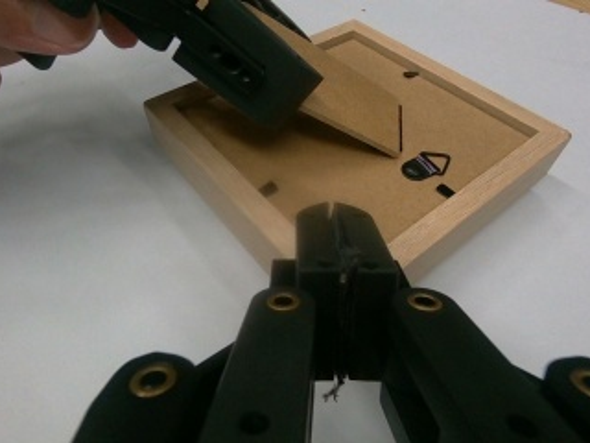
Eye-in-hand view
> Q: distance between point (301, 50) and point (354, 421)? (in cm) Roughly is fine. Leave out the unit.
12
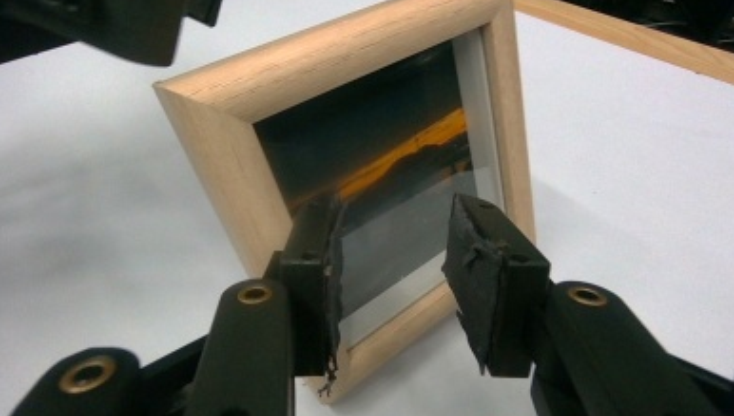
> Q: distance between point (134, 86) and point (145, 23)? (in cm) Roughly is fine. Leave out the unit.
26
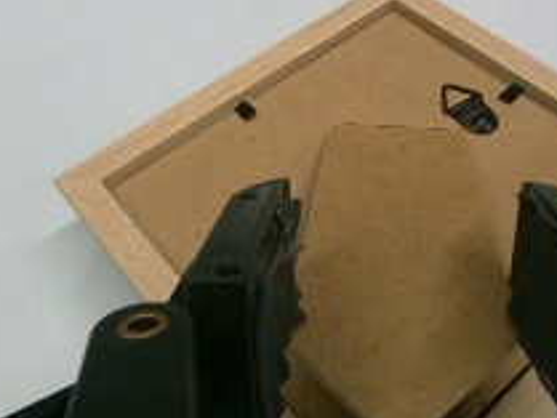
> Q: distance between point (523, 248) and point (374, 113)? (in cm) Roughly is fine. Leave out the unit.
8
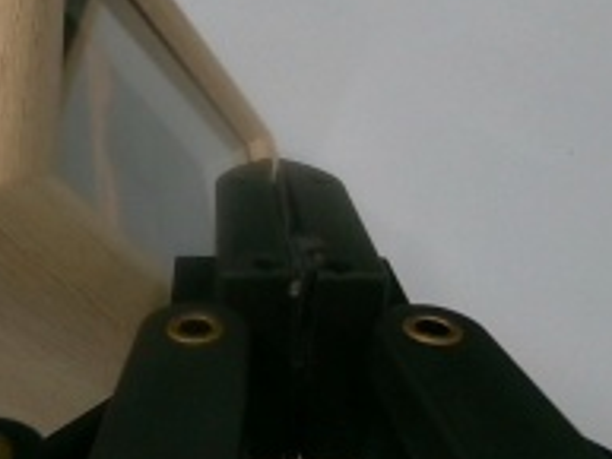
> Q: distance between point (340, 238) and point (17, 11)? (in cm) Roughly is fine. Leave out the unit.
5
